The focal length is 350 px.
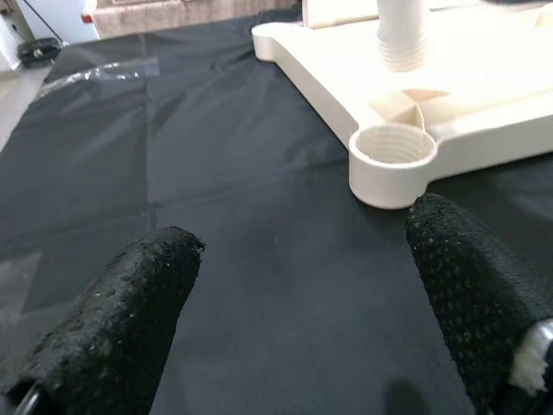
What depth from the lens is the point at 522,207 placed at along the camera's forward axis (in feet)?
0.752

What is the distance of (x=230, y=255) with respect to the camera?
221 mm

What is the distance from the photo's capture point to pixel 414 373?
158mm

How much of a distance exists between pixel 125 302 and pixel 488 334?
0.067 meters

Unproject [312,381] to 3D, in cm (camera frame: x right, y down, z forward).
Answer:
(1.5, 7.9, 15.9)

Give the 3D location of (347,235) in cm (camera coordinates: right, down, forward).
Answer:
(4.4, 1.8, 22.5)

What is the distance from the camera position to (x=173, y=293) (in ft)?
0.270

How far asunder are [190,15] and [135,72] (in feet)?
1.793

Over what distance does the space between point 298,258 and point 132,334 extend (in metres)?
0.155

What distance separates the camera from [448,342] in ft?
0.257

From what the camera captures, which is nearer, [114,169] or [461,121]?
[461,121]

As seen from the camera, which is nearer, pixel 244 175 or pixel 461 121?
pixel 461 121

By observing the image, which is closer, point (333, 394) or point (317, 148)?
point (333, 394)

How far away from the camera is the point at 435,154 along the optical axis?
21.8cm

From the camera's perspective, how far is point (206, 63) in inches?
19.60

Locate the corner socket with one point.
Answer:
[391,161]

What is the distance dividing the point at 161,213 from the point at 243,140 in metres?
0.108

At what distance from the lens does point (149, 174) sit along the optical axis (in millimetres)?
298
